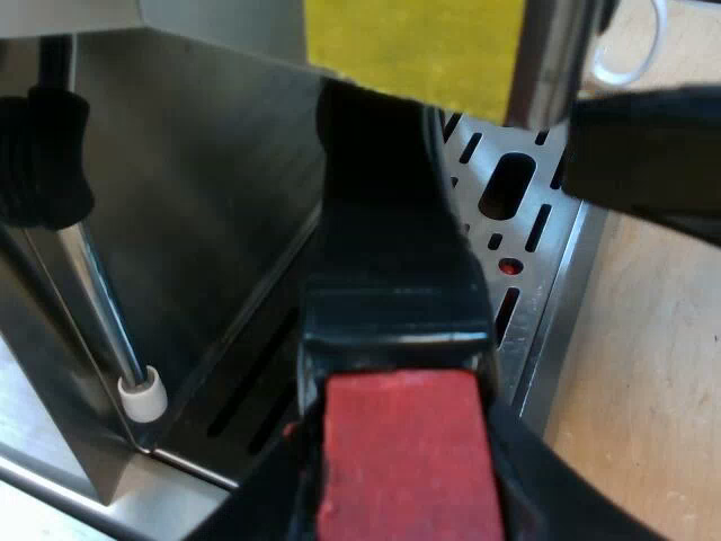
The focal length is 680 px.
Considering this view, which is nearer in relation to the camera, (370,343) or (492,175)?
(370,343)

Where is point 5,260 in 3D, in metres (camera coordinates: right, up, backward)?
(-0.085, 0.006, -0.161)

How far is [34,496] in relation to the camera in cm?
22.7

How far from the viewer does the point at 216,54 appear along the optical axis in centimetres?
20.7

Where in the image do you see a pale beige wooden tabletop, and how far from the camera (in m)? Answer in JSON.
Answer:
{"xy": [659, 382], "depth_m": 0.332}

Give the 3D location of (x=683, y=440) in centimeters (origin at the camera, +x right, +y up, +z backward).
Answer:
(14.1, -6.9, -31.1)

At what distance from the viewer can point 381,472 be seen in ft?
0.265

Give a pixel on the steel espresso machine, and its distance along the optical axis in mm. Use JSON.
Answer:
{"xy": [181, 203], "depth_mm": 213}

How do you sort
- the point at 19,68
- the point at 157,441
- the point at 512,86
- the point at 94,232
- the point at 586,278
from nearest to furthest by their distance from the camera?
the point at 512,86 → the point at 19,68 → the point at 94,232 → the point at 157,441 → the point at 586,278

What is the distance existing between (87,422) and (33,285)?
0.178 ft

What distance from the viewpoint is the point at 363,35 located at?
0.082 meters

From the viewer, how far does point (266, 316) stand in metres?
0.278

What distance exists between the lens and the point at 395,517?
0.078 m

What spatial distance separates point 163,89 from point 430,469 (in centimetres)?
14.5

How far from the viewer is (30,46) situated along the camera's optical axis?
14.4 centimetres

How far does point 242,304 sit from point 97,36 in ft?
0.444

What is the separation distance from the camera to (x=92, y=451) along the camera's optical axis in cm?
21.3

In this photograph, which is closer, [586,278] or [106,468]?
[106,468]

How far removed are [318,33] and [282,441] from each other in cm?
5.4
